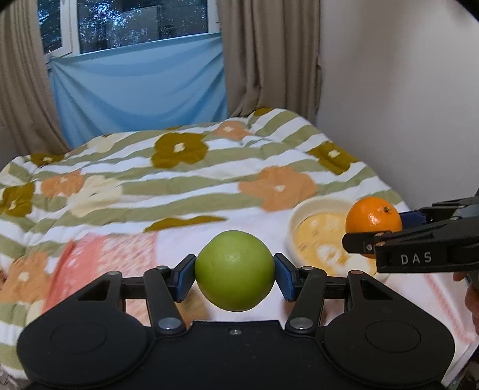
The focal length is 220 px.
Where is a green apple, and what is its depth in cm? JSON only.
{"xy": [235, 265], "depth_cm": 12.1}
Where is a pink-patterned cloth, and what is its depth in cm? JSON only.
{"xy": [95, 255], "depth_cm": 33.6}
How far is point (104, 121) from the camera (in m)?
1.22
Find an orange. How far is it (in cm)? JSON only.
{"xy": [371, 214], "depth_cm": 17.2}
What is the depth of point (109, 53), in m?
0.96
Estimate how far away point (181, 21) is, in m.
0.99
